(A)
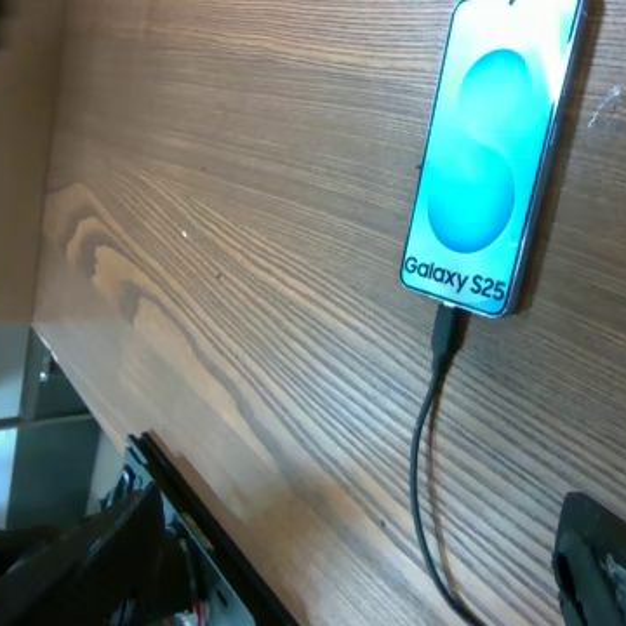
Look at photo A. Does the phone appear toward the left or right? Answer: right
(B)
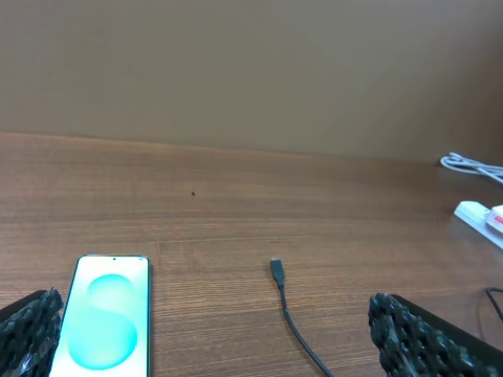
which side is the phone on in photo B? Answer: left
